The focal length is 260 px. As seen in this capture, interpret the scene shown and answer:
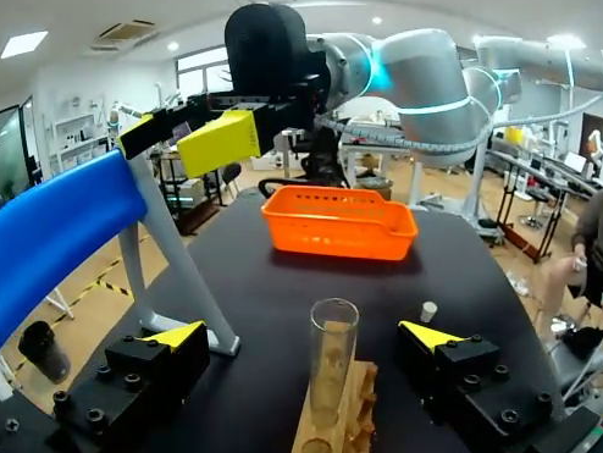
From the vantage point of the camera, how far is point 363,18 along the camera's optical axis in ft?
10.348

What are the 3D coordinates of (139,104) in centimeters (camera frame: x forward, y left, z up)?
(420.7, 337.4, 257.4)

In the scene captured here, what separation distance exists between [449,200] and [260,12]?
8.959ft

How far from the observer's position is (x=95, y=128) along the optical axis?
10.700 ft

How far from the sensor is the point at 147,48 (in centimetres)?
329.3

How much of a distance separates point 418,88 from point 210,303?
340 millimetres

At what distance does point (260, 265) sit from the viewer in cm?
47.7

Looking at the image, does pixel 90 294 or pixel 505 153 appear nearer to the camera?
pixel 90 294

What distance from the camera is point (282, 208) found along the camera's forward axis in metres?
0.595

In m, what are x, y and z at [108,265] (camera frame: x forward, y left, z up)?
(1.709, 1.618, -0.319)

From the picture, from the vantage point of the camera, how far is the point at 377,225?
1.424 ft

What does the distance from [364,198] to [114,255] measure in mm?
2219

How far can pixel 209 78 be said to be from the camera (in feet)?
16.541

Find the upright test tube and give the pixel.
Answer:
[332, 347]

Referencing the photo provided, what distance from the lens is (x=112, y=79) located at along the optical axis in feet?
11.012

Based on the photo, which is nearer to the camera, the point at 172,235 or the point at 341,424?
the point at 341,424

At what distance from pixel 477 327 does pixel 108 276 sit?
2202 millimetres

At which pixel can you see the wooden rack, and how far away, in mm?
(327, 446), 141 mm

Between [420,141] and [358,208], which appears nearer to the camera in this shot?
[420,141]
